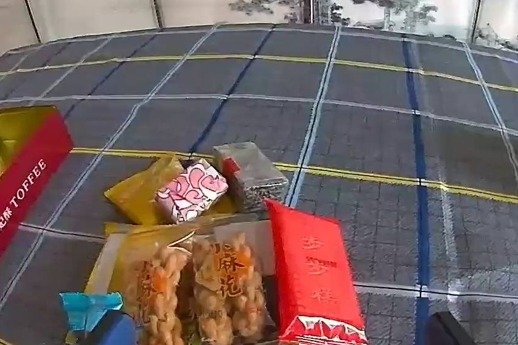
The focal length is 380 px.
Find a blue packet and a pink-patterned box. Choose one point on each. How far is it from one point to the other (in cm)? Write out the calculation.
Blue packet: pixel (87, 307), depth: about 19.6 cm
Pink-patterned box: pixel (192, 198), depth: about 25.9 cm
Offset across the image: about 8.3 cm
Depth offset = 25.9 - 19.6 = 6.3 cm
Straight-line distance = sqrt(offset across the image^2 + depth offset^2) = sqrt(8.3^2 + 6.3^2) = 10.4 cm
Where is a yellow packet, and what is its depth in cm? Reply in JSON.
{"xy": [142, 191], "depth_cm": 29.0}
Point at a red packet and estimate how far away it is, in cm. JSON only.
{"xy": [316, 283], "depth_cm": 21.5}
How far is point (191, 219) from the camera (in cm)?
25.4
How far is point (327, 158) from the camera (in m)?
0.331
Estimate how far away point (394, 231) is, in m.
0.271
